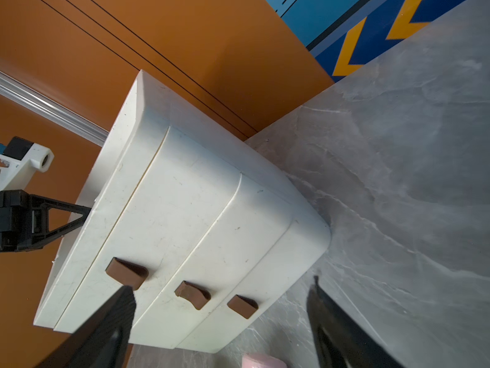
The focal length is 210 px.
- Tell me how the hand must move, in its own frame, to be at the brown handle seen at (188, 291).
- The gripper should go 3.5 centimetres to the left, 11.8 centimetres down and 9.1 centimetres forward.
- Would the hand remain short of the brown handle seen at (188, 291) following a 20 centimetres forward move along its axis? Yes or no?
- no
